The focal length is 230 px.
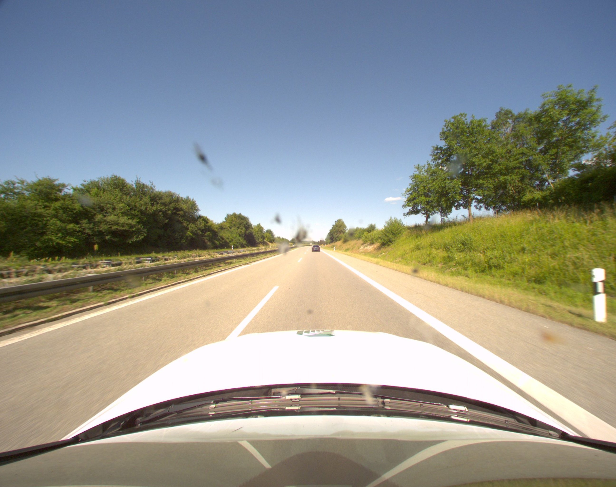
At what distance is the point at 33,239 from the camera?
730 inches

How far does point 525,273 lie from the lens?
968cm

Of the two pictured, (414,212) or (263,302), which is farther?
(414,212)

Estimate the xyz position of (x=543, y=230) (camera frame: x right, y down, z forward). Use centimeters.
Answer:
(1120, -58, 1114)

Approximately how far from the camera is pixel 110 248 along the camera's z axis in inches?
1060

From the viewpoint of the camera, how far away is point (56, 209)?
21484 millimetres

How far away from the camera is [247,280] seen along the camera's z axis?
32.3 feet

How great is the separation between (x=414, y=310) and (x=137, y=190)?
1508 inches

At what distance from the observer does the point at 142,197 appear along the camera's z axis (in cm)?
3236

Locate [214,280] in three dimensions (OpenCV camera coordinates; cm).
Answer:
(-435, 167, 1030)

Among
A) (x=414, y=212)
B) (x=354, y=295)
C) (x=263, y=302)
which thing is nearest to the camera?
(x=263, y=302)

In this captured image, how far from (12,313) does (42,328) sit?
3.66ft

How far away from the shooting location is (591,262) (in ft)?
24.8

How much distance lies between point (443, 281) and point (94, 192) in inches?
1383

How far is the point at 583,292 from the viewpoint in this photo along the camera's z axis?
7.24 metres

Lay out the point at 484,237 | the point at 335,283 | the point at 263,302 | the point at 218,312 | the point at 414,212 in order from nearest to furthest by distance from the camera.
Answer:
the point at 218,312 → the point at 263,302 → the point at 335,283 → the point at 484,237 → the point at 414,212

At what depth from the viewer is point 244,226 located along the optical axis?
74989 mm

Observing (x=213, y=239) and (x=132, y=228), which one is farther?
(x=213, y=239)

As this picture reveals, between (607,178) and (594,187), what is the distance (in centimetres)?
129

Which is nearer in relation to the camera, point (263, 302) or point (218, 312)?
point (218, 312)

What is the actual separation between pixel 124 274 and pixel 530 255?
16.5 metres

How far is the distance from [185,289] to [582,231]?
15725 millimetres

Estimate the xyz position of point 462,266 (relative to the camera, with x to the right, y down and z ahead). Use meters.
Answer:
(9.00, 1.44, 13.79)
